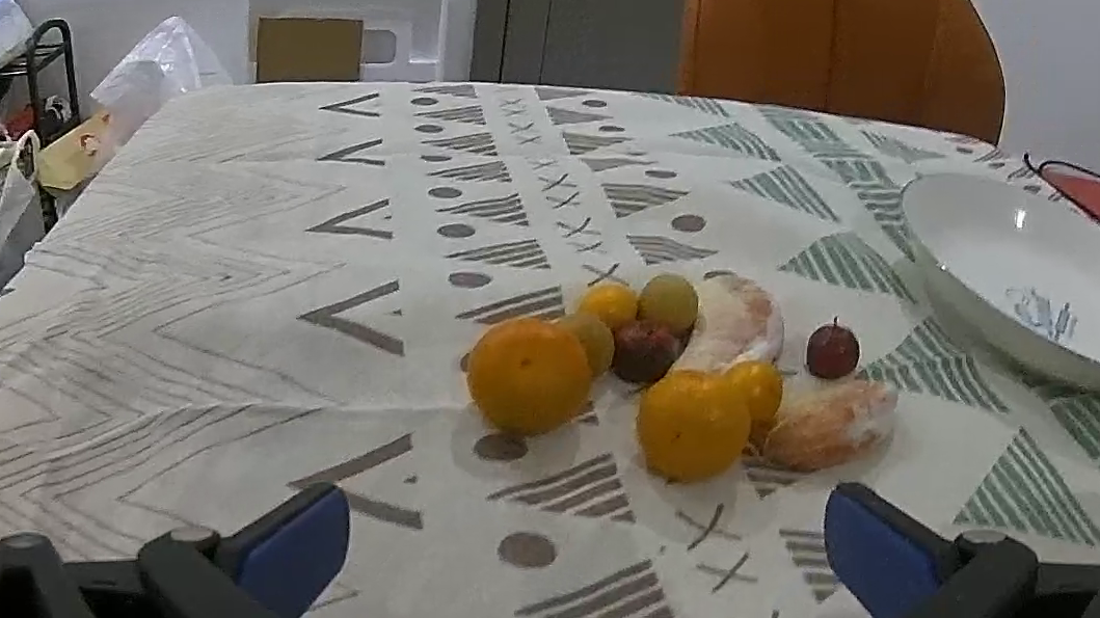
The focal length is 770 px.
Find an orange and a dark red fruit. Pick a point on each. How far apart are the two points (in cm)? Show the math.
Orange: at (527, 367), depth ≈ 26.3 cm
Dark red fruit: at (648, 348), depth ≈ 30.7 cm
Gap in the image plane ≈ 4.5 cm
Depth gap = 30.7 - 26.3 = 4.4 cm
Total distance = sqrt(gap in the image plane^2 + depth gap^2) = sqrt(4.5^2 + 4.4^2) = 6.3 cm
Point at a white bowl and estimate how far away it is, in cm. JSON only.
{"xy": [1057, 292], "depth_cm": 42.2}
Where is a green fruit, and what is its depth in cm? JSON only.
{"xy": [671, 296], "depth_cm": 33.3}
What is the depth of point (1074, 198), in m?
0.59
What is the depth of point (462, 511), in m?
0.24
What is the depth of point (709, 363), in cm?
30.5
